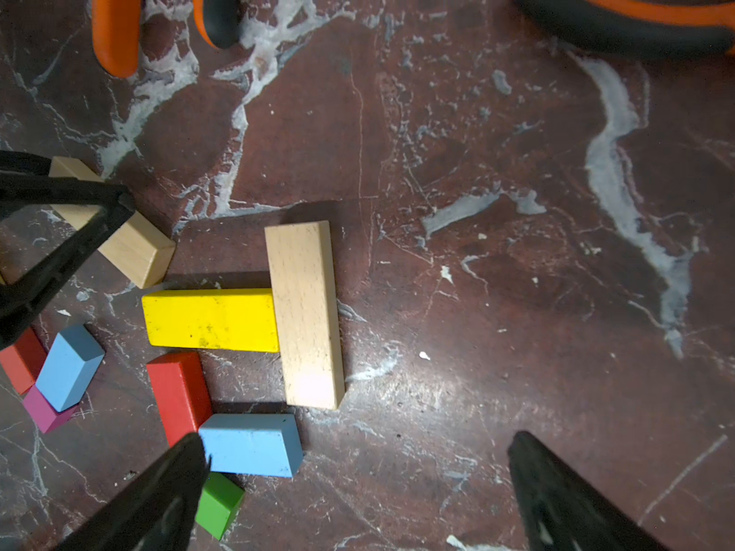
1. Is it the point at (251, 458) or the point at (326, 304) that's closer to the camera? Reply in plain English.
Should be the point at (326, 304).
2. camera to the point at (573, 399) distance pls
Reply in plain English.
Maybe 14.3 centimetres.
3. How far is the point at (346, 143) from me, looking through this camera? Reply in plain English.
Approximately 14.6 centimetres.
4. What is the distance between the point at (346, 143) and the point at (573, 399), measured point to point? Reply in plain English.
The distance is about 15.0 centimetres.
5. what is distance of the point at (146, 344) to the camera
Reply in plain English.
Approximately 20.8 centimetres.
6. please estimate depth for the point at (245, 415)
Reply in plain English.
Close to 19.1 centimetres.
